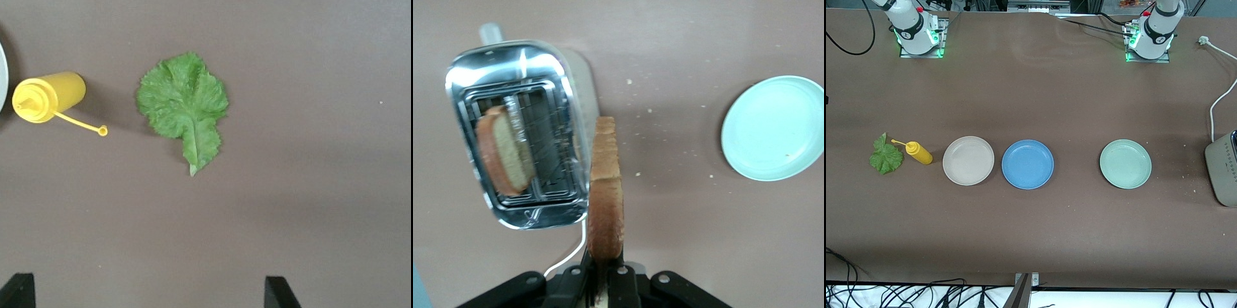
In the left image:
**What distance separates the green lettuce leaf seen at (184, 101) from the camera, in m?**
0.530

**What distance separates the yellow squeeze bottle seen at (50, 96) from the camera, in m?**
0.409

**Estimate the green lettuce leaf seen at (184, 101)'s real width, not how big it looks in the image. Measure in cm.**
14.1

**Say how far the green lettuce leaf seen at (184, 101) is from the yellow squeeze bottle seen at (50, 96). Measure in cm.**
18.6

